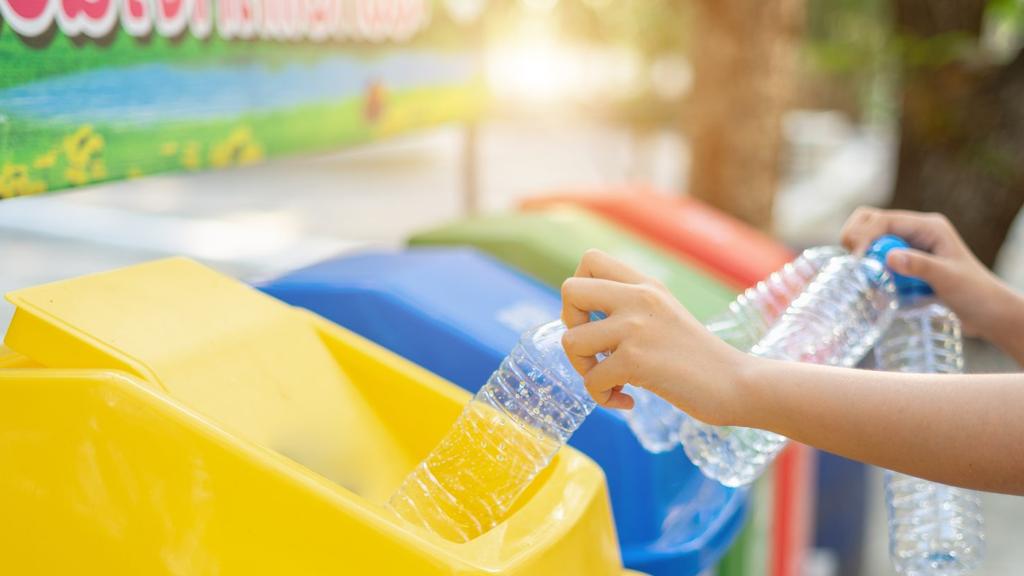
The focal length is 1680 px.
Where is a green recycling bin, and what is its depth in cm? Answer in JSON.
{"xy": [705, 299], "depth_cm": 148.8}
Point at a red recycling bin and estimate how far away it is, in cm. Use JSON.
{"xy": [792, 466], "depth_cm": 162.9}
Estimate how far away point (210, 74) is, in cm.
122.5
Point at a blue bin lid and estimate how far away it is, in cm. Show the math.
Location: (476, 340)
Opposite edges: (355, 255), (727, 546)
Apparent size = sqrt((727 - 355)^2 + (546 - 255)^2) = 472 px
Real size ≈ 32.1 cm
Depth = focal length * real size / apparent size = 1680 * 32.1 / 472 = 114.3 cm
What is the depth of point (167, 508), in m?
0.877
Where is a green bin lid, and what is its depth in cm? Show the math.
Location: (569, 241)
Opposite edges: (412, 236), (729, 287)
Apparent size = sqrt((729 - 412)^2 + (287 - 236)^2) = 321 px
Real size ≈ 27.7 cm
Depth = focal length * real size / apparent size = 1680 * 27.7 / 321 = 145.0 cm
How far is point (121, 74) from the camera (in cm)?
113.0
